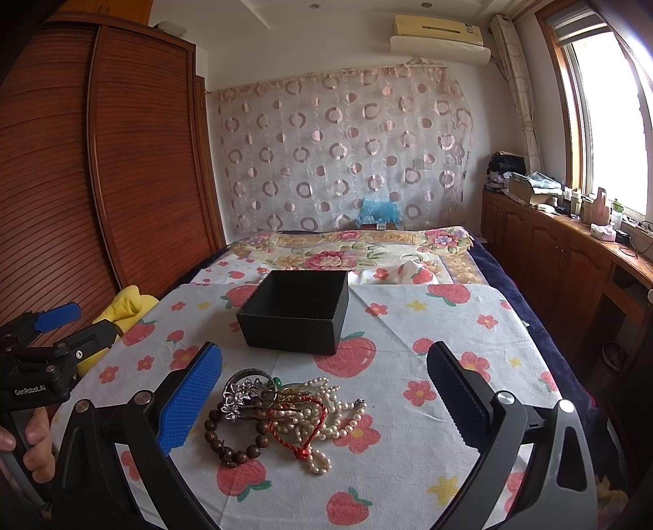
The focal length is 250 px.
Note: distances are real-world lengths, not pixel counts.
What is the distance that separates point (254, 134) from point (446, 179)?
1.73 metres

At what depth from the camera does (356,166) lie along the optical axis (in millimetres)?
1992

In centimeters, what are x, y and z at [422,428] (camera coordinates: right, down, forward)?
(9.3, 14.8, 19.7)

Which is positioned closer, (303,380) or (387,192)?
(303,380)

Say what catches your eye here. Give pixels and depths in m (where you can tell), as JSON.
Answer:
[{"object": "cloth", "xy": [408, 407], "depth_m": 0.221}, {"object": "box", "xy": [297, 314]}]

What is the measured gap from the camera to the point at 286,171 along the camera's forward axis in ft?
6.80

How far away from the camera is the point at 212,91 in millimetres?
1779

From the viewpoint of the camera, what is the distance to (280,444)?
197 millimetres

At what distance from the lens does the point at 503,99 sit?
1.40 metres

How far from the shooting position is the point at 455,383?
0.08 metres

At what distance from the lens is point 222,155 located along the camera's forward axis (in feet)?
6.78

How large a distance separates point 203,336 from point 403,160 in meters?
2.06

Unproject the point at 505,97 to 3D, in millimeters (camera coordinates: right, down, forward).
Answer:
(1618, -1600, 1385)

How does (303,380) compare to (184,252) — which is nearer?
(303,380)

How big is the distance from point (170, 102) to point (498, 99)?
249.4cm

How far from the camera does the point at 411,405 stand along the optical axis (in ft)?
0.73

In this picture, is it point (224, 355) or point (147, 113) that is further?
point (147, 113)

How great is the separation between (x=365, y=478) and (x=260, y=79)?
258.0 cm
